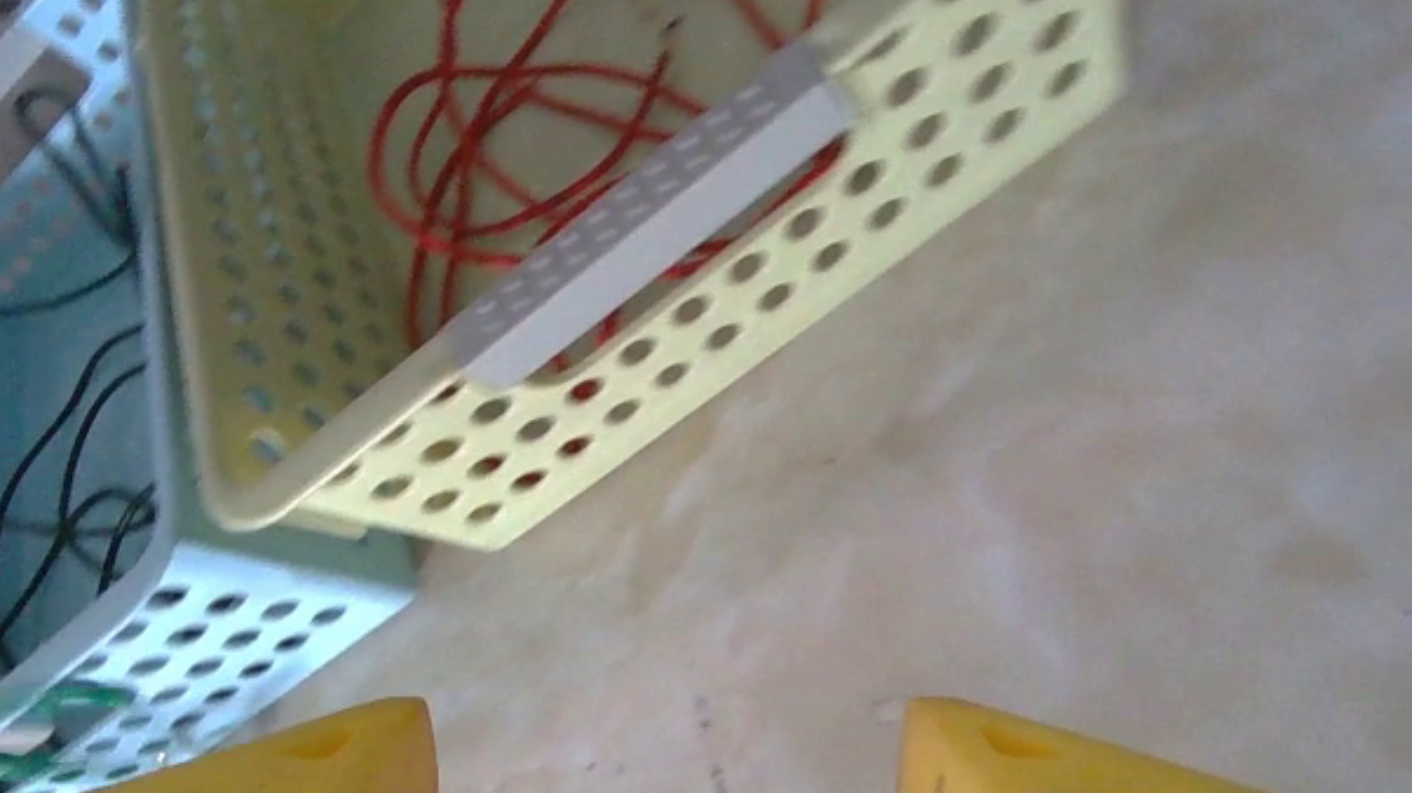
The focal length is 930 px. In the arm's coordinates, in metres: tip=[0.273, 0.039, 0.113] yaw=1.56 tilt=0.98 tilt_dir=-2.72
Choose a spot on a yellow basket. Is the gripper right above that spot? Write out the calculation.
Yellow basket: at (967, 48)
Going straight down, the gripper lands at: (956, 767)
Gap right in the picture ≈ 0.033 m
Gap up in the picture ≈ 0.118 m
Picture right, in the arm's axes = (cos(yaw), sin(yaw)) = (cos(1.56), sin(1.56)) = (0.011, 1.000)
Picture up, in the arm's axes = (-sin(yaw), cos(yaw)) = (-1.000, 0.011)
Move = gap right · picture right + gap up · picture up = 0.033 · (0.011, 1.000) + 0.118 · (-1.000, 0.011) = (-0.118, 0.034) m
Goal = tip + move = (0.273, 0.039) + (-0.118, 0.034) = (0.155, 0.073) m
Distance to move = √((-0.118)² + 0.034²) = 0.123 m
Lined up (within 0.02 m)? 0.123 ≥ 0.02, so no
